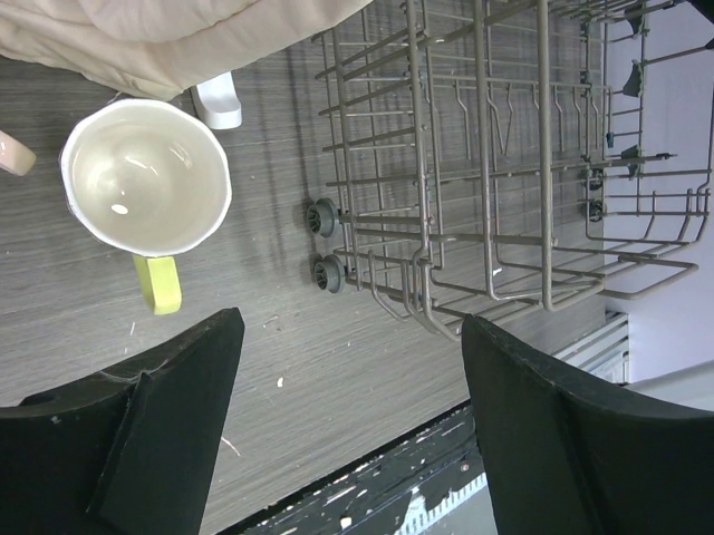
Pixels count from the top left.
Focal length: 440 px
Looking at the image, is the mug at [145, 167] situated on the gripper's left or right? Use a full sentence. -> In this image, the mug at [145, 167] sits on the gripper's left.
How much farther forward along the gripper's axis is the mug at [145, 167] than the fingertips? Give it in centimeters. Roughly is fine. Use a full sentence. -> For the fingertips to be even with the mug at [145, 167], the arm must advance 17 cm.
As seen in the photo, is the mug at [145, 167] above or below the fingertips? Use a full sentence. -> The mug at [145, 167] appears above the fingertips in the photo.
